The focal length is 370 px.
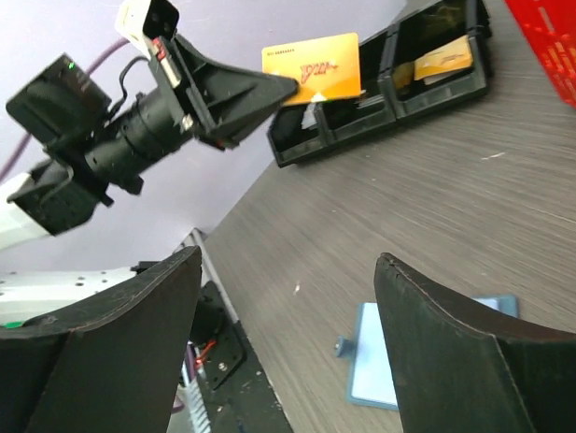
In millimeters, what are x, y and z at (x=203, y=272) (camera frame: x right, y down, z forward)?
(-160, 107, 699)

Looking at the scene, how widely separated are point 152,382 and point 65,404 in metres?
0.038

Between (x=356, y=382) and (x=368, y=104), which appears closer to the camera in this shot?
(x=356, y=382)

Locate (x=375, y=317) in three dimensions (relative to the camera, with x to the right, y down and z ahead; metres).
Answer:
(0.092, 0.106, 0.383)

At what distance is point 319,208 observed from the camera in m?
0.570

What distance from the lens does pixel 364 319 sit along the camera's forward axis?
0.390 meters

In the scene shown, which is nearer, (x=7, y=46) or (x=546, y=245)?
(x=546, y=245)

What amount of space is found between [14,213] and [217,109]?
233 millimetres

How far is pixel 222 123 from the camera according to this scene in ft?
1.030

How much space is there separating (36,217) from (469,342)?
1.359ft

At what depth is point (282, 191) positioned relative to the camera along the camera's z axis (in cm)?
67.1

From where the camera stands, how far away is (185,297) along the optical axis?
0.426ft

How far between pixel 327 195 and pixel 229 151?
0.300 m

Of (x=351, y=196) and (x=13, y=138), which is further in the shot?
(x=13, y=138)

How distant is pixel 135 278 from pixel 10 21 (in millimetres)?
677

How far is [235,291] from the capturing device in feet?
1.960

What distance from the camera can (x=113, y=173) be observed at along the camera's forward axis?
0.354 m

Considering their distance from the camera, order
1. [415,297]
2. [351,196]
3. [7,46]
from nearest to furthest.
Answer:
1. [415,297]
2. [351,196]
3. [7,46]

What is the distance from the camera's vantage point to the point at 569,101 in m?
0.356

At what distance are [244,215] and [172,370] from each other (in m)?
0.606

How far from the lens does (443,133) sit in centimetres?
47.6

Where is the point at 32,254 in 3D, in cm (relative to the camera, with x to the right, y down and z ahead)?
(-49.6, 7.4, 70.8)

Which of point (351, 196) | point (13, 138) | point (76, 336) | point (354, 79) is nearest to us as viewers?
point (76, 336)
